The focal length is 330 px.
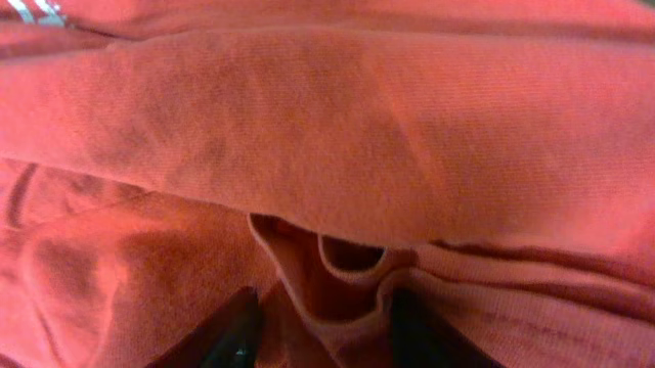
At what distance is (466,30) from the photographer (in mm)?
91

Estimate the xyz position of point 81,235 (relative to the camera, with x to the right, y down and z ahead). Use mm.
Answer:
(-79, 17, 107)

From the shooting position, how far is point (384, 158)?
0.078 meters

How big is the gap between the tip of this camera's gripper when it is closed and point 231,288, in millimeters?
27

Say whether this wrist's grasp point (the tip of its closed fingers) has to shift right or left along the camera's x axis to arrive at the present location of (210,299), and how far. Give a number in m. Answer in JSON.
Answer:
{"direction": "left", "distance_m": 0.033}

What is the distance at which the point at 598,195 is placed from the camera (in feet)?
0.237

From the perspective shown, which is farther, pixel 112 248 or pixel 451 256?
pixel 112 248

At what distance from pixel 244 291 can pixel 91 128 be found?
60 mm

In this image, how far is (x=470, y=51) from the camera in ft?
0.256

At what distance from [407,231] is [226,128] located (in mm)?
51

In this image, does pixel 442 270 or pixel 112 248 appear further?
pixel 112 248

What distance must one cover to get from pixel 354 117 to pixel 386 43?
2.1cm

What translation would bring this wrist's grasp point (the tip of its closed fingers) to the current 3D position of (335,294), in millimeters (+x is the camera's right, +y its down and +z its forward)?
(3, -5, -6)

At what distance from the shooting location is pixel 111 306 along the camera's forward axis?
101mm

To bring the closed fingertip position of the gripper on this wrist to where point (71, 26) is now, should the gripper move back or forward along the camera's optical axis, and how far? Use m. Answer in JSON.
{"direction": "forward", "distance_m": 0.018}

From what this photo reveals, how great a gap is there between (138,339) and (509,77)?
0.121 m

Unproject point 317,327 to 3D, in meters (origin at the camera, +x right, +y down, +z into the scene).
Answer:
(-0.002, 0.038, 0.087)

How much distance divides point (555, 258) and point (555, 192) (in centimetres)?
1.8

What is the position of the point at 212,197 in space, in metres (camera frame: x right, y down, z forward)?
(-0.029, 0.004, 0.086)

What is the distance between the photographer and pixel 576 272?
0.078 m

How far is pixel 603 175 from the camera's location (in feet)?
0.235

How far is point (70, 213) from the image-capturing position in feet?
0.352

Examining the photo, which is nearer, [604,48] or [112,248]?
[604,48]

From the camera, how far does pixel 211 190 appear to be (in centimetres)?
8.6

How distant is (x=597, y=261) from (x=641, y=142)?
2.9 centimetres
